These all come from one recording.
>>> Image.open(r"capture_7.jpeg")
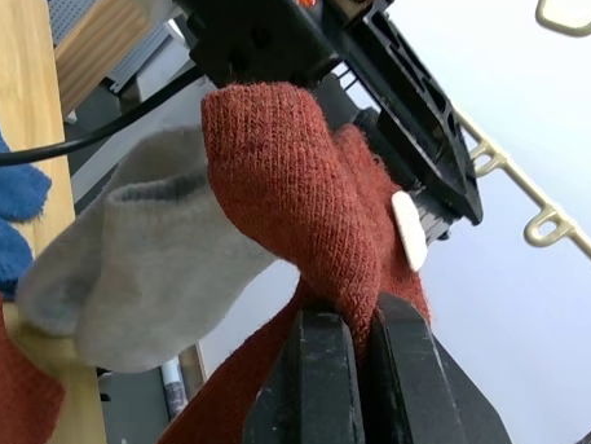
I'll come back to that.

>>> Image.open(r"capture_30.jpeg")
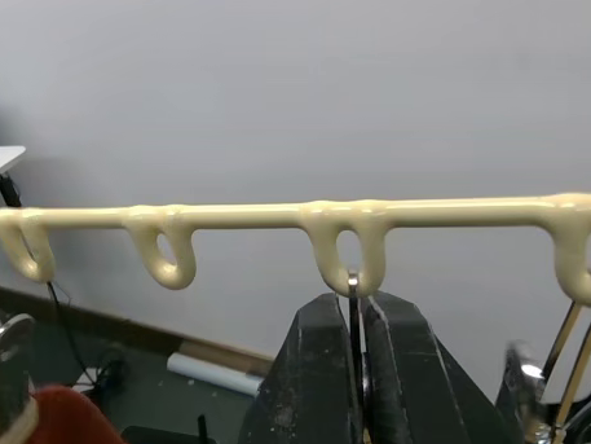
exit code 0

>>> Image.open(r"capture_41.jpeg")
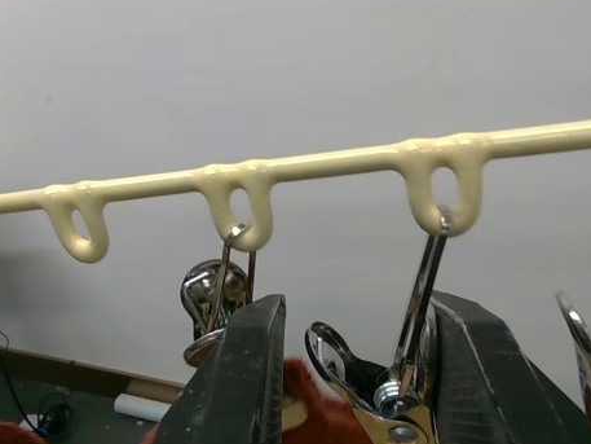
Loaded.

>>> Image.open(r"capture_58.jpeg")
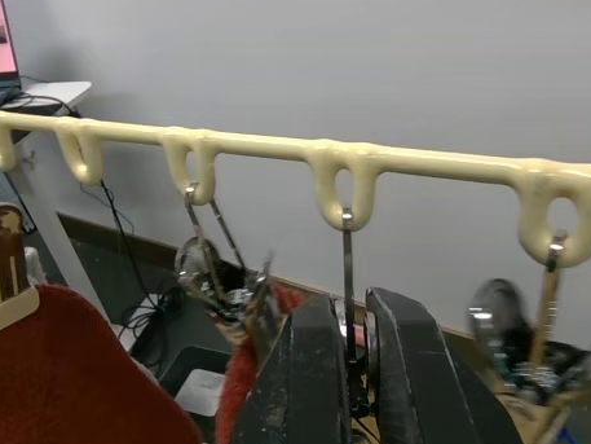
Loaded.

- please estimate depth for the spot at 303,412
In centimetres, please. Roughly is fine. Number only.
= 6
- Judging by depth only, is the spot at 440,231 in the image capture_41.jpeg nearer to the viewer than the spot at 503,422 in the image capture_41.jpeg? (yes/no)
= No.
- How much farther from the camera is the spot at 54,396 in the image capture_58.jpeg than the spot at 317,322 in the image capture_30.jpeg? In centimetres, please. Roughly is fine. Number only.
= 16
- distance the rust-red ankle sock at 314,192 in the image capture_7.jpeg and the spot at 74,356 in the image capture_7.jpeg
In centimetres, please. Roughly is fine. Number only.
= 31
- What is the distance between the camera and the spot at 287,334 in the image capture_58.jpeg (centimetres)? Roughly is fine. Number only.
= 8
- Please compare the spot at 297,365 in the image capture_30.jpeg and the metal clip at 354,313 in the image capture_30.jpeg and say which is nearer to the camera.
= spot at 297,365 in the image capture_30.jpeg
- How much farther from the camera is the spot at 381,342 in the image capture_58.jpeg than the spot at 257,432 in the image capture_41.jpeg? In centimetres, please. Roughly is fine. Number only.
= 2
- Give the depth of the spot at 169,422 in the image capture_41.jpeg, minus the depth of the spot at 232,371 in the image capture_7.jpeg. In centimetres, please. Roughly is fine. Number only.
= -3
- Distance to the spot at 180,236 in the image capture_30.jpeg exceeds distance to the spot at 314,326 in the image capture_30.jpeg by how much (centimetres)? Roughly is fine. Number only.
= 3
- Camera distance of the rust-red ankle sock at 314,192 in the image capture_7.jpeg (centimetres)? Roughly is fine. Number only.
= 9
